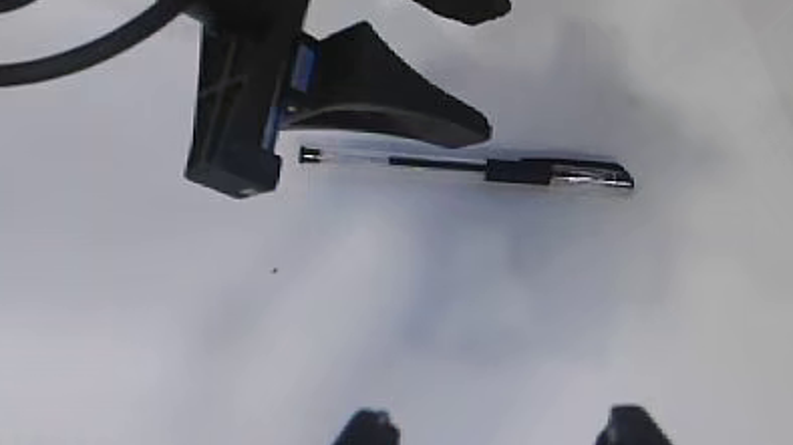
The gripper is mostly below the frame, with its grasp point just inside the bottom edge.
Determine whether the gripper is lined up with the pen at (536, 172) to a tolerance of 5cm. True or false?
False
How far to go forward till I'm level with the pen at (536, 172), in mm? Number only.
319
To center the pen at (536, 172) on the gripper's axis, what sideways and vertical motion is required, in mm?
25 right, 89 down
